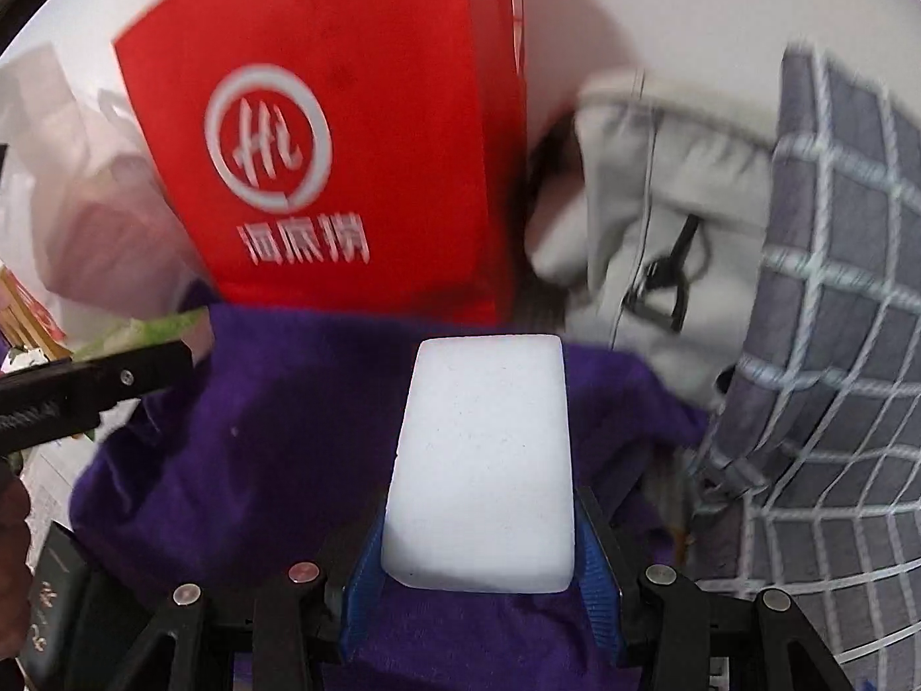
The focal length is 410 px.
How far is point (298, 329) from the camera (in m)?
0.251
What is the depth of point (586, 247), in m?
0.205
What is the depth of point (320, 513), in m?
0.200
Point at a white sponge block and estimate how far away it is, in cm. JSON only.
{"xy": [480, 504], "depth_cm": 10.0}
